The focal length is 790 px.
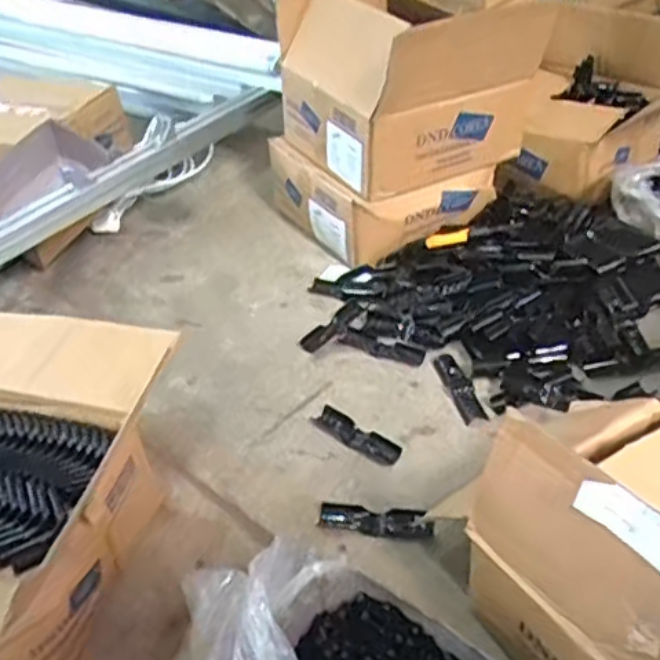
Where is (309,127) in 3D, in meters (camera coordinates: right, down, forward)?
(-0.033, -0.326, 1.278)

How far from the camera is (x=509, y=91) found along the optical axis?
3.953 feet

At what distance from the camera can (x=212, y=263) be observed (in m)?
1.309

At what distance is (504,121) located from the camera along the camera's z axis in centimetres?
126.4

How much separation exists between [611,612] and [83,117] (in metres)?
1.416

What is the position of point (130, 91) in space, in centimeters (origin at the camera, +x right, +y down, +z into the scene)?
(-44.8, -53.5, 180.3)

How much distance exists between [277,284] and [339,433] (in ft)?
1.129

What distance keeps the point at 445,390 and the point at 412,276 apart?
0.248 m

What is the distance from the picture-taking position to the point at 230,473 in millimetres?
969

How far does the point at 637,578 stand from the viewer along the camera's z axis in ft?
1.879

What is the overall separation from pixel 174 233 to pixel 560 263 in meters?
0.662

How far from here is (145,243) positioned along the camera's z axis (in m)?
1.386

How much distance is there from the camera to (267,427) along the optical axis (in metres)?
1.025

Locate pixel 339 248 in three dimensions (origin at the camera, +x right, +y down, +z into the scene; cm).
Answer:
(1.6, -13.0, 126.6)

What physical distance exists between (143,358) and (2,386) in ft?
0.559

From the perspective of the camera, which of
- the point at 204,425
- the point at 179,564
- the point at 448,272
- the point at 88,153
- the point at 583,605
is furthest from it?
the point at 88,153

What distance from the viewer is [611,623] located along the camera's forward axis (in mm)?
595

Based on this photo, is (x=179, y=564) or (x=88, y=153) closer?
(x=179, y=564)

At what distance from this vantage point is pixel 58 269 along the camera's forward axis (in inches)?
52.96

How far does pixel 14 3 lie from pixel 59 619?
1.979 metres

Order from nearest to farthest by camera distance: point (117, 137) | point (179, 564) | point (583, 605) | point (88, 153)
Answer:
1. point (583, 605)
2. point (179, 564)
3. point (88, 153)
4. point (117, 137)

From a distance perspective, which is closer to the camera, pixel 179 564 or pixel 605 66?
pixel 179 564

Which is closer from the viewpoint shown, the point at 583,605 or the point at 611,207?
the point at 583,605
